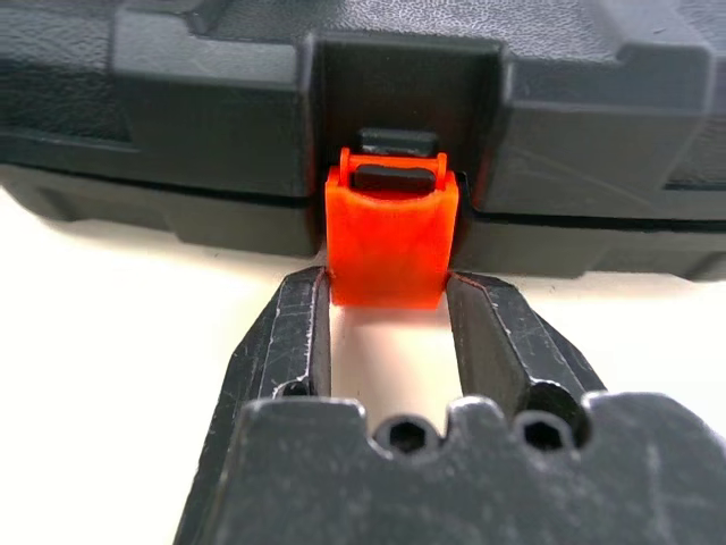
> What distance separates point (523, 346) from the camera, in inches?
2.7 in.
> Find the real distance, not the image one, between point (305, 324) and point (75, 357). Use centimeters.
7.6 cm.
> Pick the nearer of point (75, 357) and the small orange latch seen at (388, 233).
The small orange latch seen at (388, 233).
